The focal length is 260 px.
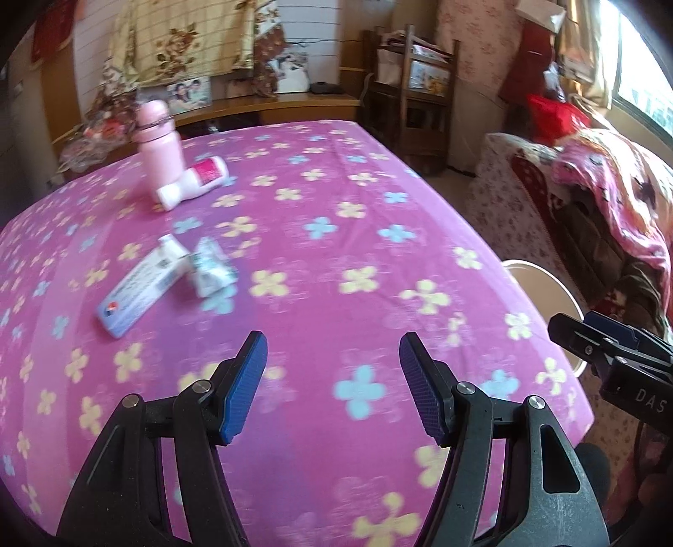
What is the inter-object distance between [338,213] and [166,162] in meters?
0.277

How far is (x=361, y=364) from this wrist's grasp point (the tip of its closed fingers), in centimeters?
8.3

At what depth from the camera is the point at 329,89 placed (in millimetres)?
1311

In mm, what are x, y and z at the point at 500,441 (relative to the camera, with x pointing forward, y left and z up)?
(150, -141, -140)

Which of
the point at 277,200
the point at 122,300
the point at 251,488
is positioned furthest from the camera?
the point at 277,200

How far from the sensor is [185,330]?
20.7 centimetres

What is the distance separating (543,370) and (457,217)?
0.832ft

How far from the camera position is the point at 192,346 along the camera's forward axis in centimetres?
19.8

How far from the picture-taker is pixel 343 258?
281 millimetres

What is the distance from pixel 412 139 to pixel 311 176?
1.136 m

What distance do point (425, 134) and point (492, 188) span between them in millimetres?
654

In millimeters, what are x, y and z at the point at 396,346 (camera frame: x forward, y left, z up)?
(213, -54, -61)

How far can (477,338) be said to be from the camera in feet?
0.719

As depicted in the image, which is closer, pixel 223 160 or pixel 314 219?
pixel 314 219

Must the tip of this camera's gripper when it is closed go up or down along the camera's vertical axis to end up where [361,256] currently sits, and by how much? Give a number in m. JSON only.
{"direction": "up", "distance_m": 0.056}

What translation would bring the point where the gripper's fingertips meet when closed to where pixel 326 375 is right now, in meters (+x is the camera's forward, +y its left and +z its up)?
(0.062, 0.005, -0.044)

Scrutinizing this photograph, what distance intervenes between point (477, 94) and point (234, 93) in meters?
1.513

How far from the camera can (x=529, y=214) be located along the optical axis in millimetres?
651

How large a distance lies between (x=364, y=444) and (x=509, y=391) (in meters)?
0.143

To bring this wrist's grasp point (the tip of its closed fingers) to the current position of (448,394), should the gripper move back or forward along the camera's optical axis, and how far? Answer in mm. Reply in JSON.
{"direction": "back", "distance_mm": 59}

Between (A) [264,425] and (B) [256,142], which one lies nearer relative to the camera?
(A) [264,425]

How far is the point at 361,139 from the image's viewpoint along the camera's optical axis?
564 millimetres

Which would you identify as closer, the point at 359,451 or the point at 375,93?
the point at 359,451

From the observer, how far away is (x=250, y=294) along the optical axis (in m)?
0.241

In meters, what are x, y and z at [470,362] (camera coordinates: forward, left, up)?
(0.201, -0.125, -0.079)

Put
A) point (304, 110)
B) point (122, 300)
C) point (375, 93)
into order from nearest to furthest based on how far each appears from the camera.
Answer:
point (122, 300) → point (304, 110) → point (375, 93)

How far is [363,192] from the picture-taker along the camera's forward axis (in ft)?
1.253
